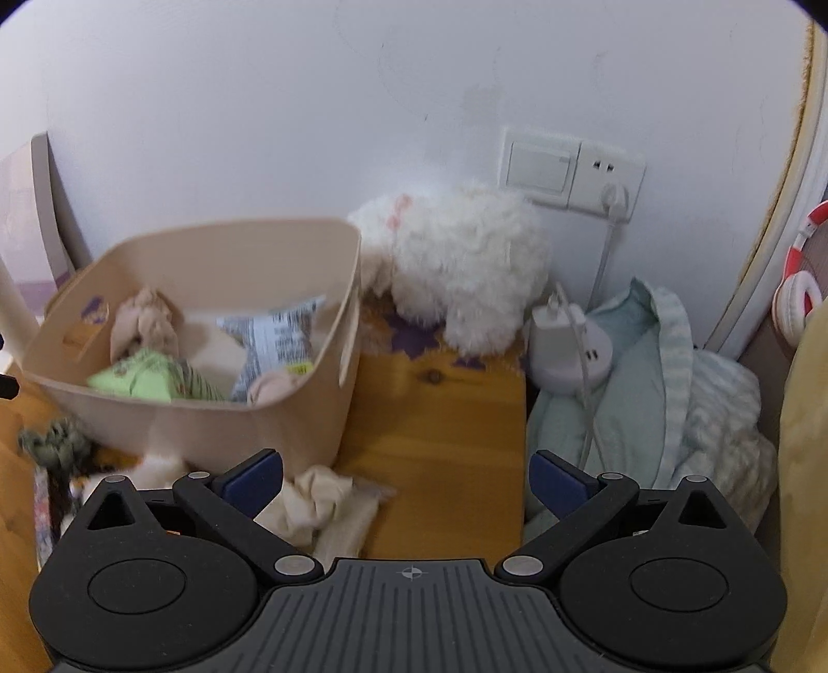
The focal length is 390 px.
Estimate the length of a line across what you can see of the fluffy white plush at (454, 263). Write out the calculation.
Real span: about 15.7 cm
Edge pixels: (441, 192), (471, 357)
Span in pixels = sqrt((471 - 441)^2 + (357 - 192)^2) = 168 px
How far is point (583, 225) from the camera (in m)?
0.424
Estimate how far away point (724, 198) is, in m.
0.341
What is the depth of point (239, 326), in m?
0.307
